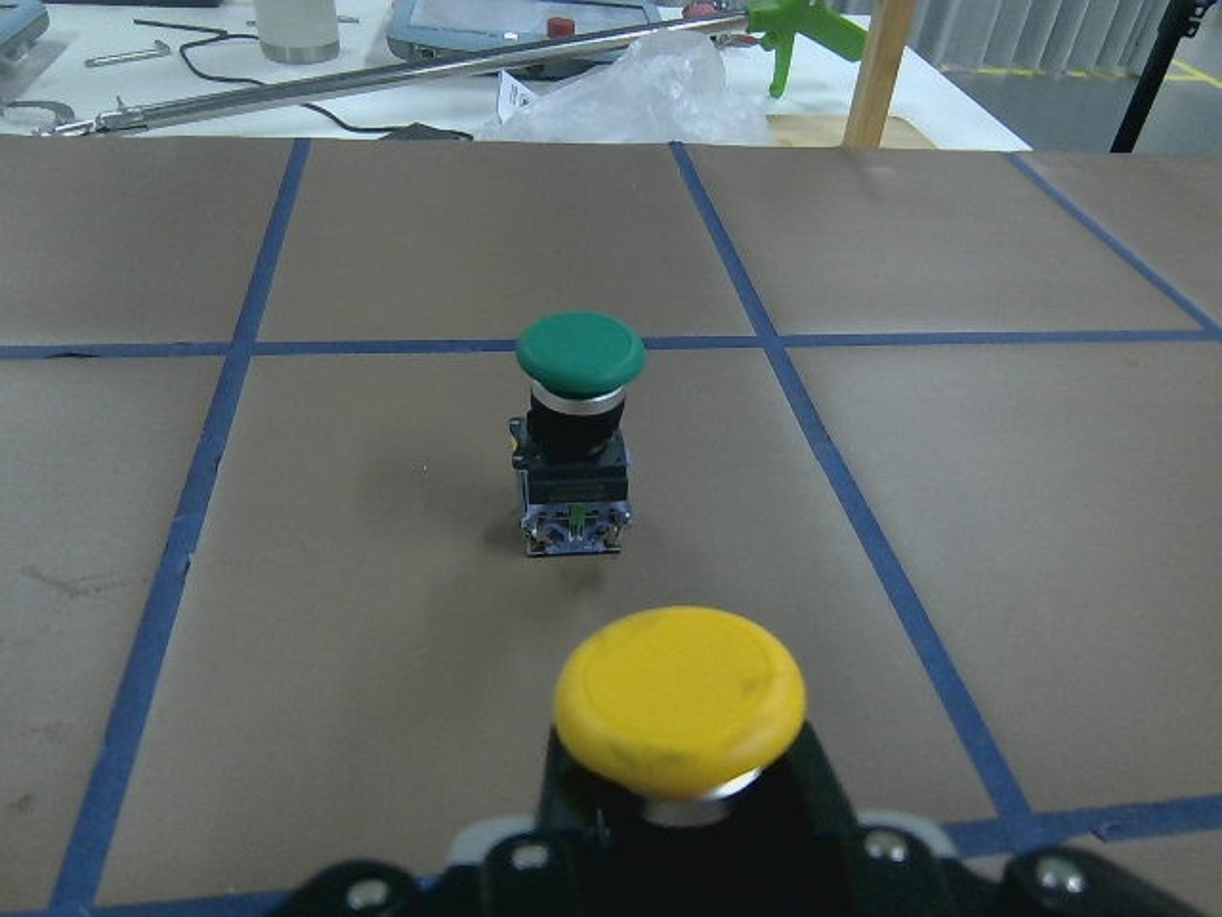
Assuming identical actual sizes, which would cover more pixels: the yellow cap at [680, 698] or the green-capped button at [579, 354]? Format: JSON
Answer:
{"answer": "the yellow cap"}
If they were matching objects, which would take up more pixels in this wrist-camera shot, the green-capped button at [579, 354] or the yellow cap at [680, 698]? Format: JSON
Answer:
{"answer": "the yellow cap"}
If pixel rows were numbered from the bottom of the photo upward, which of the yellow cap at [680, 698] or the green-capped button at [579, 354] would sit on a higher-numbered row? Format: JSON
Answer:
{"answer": "the green-capped button"}
